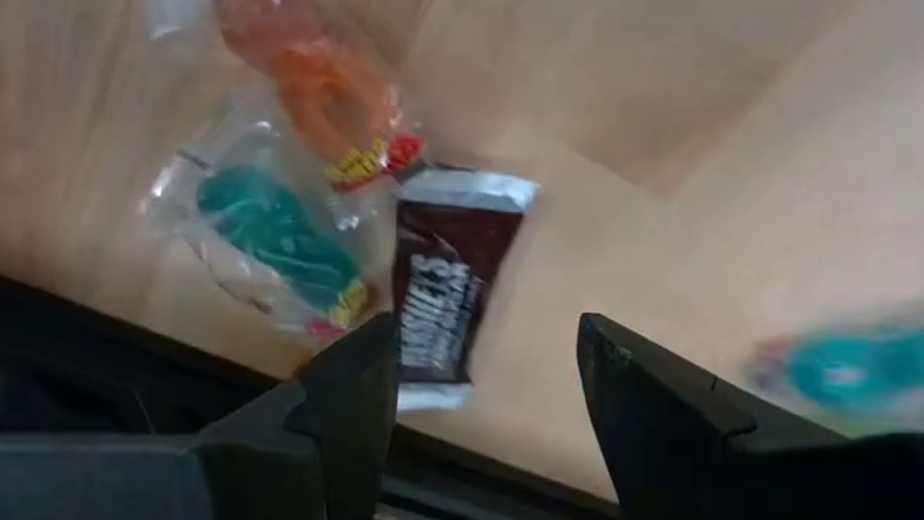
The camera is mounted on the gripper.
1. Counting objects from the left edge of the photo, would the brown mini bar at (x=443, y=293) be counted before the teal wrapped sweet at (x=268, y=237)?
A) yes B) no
B
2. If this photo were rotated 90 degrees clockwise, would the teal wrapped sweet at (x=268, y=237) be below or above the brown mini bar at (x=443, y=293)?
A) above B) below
A
